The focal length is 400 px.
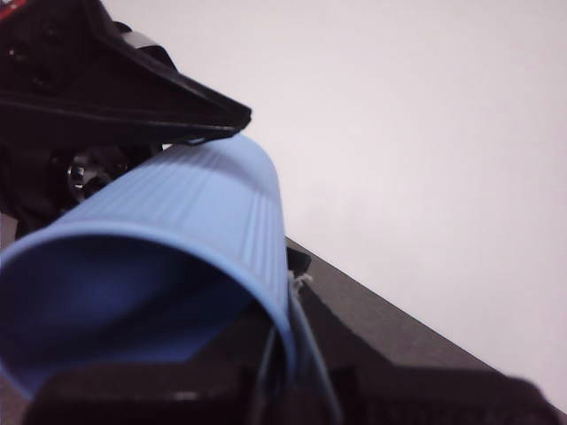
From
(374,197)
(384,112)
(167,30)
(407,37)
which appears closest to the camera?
(407,37)

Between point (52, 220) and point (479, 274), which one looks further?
point (479, 274)

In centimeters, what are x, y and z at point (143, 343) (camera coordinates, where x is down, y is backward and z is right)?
(5.1, -15.5, -5.7)

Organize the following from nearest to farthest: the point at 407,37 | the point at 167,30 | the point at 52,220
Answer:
the point at 52,220 → the point at 407,37 → the point at 167,30

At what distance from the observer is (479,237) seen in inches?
29.97

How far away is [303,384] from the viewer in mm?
99

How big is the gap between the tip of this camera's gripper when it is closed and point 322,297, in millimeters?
683

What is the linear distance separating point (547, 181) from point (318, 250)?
1.514 ft

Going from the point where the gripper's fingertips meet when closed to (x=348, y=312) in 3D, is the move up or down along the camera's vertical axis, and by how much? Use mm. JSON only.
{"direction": "down", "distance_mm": 175}

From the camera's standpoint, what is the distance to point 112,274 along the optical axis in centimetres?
15.3

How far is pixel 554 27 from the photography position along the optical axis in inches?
24.61

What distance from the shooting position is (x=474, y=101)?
695 millimetres

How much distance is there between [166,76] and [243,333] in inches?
3.33

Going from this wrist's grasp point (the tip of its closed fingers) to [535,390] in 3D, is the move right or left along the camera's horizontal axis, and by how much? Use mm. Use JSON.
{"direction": "right", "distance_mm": 34}

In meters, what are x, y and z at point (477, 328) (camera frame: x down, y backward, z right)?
(0.241, -0.822, 0.382)

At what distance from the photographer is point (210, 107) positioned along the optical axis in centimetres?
13.8

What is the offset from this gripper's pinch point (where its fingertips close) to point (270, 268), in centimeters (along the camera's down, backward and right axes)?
(-1.1, 2.8, -0.5)

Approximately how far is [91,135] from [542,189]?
2.486ft

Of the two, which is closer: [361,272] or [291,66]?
[291,66]

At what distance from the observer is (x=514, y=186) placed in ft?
2.335

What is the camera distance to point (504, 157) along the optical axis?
2.307ft

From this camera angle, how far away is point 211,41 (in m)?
0.844

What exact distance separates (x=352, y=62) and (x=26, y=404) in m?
0.715

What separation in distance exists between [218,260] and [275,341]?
0.027m

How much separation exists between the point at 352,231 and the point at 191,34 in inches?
21.47

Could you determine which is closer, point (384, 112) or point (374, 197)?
point (384, 112)

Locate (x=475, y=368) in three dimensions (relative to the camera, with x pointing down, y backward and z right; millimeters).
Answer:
(313, -797, 367)
